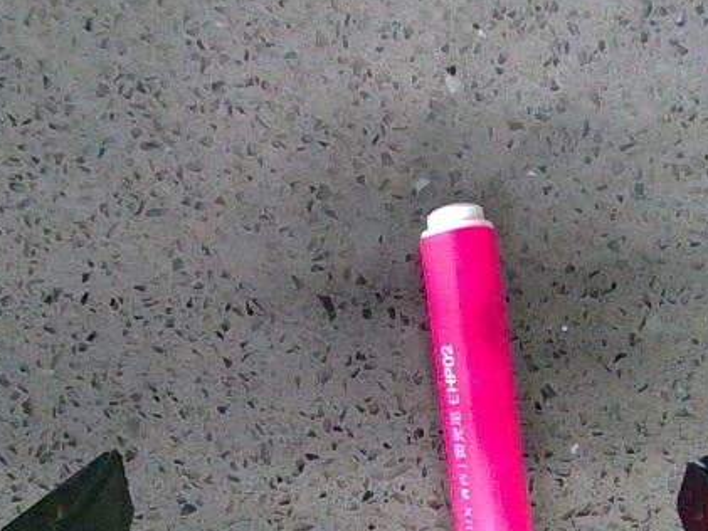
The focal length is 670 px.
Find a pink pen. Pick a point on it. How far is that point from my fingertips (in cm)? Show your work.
Where the fingertips would meet: at (391, 474), depth ≈ 10.0 cm
Pink pen: at (483, 467), depth ≈ 12.8 cm
Forward = object depth − fingertip depth = 12.8 − 10.0 = 2.8 cm
Right of the fingertips ≈ 2.0 cm
Down from the fingertips ≈ 0.5 cm
Straight-line distance = √(forward² + right² + down²) = √(2.8² + 2.0² + 0.5²) = 3.5 cm
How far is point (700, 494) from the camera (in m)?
0.09
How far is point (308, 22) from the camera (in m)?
0.14
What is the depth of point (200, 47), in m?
0.14
